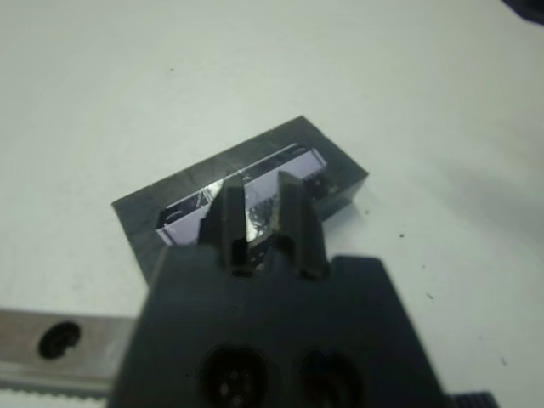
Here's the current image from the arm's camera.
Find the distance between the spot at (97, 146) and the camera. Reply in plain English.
The spot at (97, 146) appears at a camera distance of 17.6 cm.
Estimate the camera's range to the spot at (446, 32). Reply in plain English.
The spot at (446, 32) has a depth from the camera of 26.7 cm.
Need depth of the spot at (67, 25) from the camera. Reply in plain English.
The spot at (67, 25) is at a depth of 26.2 cm.
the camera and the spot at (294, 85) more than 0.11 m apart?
Yes
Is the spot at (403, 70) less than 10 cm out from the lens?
No
